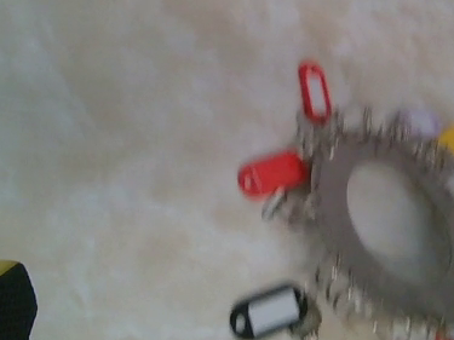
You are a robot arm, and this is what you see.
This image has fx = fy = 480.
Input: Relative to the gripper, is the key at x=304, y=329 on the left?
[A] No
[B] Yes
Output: [A] No
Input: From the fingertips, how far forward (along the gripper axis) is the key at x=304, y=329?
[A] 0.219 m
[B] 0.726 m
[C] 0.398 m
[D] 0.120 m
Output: [D] 0.120 m
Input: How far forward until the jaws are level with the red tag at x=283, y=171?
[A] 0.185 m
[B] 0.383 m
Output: [A] 0.185 m
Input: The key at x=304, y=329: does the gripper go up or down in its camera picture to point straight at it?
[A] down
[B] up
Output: [A] down
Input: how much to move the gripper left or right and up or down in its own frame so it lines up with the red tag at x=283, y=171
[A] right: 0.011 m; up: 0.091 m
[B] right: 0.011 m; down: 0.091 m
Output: [B] right: 0.011 m; down: 0.091 m
